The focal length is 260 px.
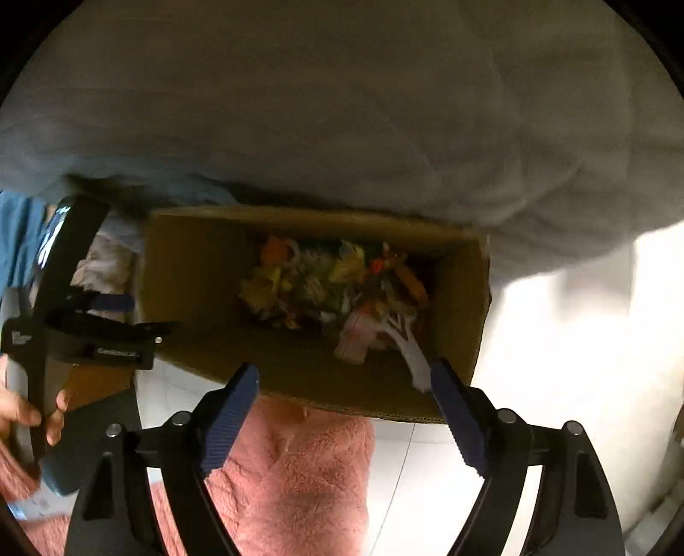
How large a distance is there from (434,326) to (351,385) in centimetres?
14.9

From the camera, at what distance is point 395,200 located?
19.2 cm

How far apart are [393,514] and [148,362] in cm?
82.5

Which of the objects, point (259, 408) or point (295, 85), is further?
point (259, 408)

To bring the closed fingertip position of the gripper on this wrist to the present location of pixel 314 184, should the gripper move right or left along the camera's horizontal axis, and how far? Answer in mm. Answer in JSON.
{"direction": "left", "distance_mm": 25}

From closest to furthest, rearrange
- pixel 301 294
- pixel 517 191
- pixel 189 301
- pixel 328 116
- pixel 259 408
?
pixel 328 116
pixel 517 191
pixel 189 301
pixel 259 408
pixel 301 294

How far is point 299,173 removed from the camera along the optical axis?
177mm

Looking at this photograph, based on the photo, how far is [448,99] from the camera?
0.07 metres

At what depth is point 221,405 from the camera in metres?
0.08

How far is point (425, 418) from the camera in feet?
0.76

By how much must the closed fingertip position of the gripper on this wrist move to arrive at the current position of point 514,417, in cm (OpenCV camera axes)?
(5.6, 0.4, -6.1)

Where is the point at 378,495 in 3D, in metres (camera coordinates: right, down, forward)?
(0.098, 0.578, 0.600)

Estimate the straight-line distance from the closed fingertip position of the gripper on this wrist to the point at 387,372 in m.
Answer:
0.24

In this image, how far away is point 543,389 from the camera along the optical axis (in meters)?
0.53

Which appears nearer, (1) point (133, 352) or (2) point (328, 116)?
(2) point (328, 116)

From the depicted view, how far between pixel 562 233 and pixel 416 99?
18.0 cm

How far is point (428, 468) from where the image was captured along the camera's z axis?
0.58 m

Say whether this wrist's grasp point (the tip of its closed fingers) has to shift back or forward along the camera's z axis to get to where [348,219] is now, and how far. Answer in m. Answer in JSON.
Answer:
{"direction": "forward", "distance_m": 0.113}

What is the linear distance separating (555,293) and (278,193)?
0.69m

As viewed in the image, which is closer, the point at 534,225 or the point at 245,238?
the point at 534,225

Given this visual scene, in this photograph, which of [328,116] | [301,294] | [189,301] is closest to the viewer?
[328,116]

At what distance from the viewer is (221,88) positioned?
0.257 feet

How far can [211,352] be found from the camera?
318mm

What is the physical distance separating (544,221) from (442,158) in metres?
0.11

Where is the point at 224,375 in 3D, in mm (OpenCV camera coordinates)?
(-134, 88, 263)

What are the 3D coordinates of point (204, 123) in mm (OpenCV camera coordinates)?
(-79, -97, 108)

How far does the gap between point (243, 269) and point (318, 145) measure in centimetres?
40.2
